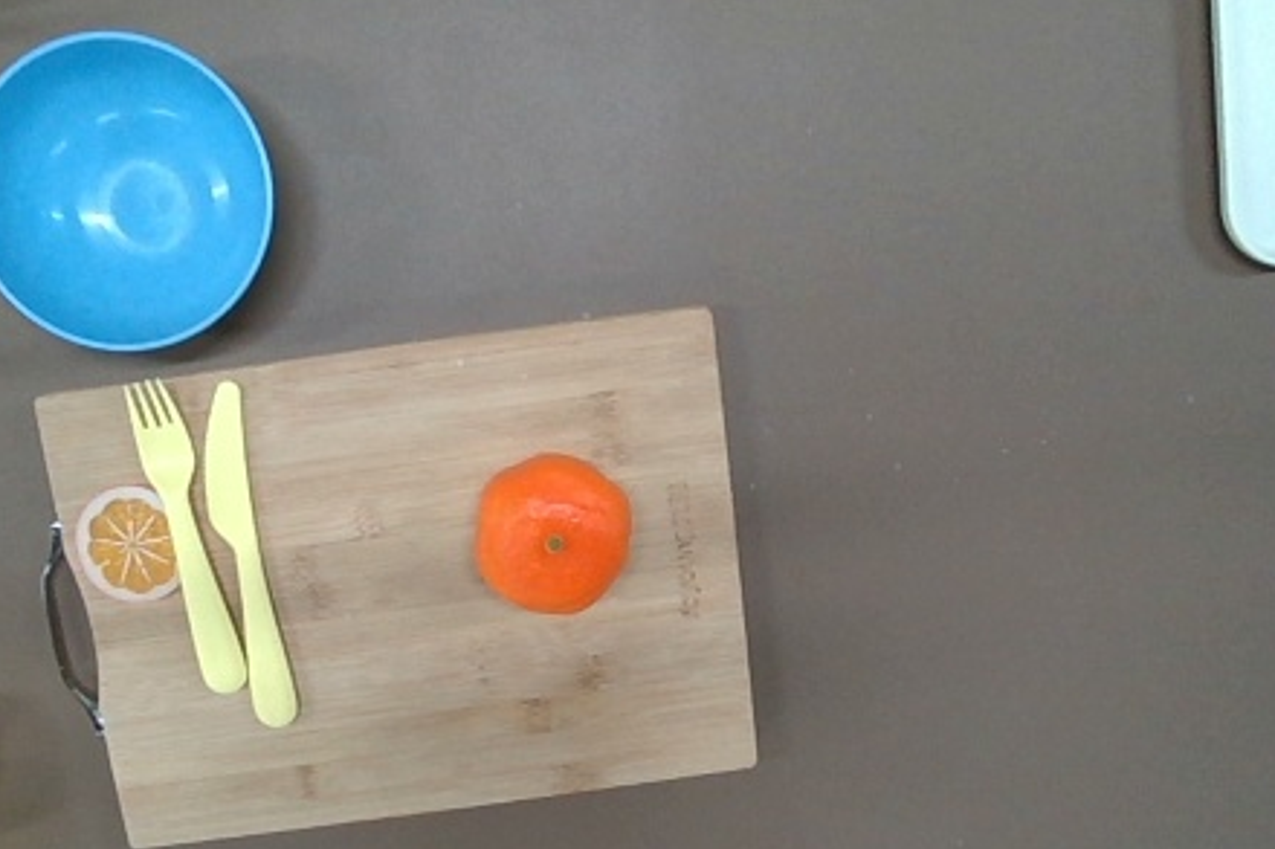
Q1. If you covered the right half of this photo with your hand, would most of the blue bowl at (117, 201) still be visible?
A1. yes

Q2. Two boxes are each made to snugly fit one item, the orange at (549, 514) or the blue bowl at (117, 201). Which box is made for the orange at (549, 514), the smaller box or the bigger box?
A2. the smaller box

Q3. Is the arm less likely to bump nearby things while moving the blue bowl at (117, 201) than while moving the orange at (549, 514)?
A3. no

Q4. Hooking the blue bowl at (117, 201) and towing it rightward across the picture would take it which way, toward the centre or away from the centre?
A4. toward the centre

